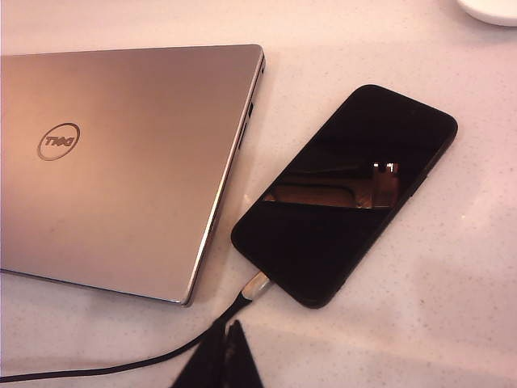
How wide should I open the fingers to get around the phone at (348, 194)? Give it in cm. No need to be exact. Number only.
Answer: 8
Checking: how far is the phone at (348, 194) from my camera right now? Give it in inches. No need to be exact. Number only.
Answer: 10
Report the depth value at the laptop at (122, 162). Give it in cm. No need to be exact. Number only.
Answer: 29
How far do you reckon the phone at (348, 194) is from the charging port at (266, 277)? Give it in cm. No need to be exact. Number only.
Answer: 8
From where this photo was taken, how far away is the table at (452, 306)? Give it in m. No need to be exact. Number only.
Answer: 0.21
